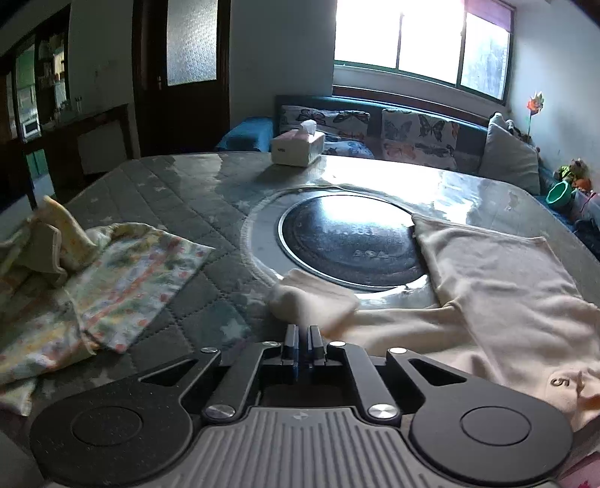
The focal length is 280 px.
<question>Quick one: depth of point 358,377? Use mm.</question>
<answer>Roughly 78 millimetres from the viewpoint.</answer>
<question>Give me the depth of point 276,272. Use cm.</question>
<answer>Roughly 30.4 centimetres from the viewpoint.</answer>
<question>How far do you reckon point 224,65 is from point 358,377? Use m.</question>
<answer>My estimate is 2.245 metres.</answer>
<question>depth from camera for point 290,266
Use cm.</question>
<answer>Close to 31.4 centimetres.</answer>
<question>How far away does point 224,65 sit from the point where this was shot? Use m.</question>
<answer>Depth: 1.635 metres.</answer>
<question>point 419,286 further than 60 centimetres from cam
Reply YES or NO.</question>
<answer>NO</answer>
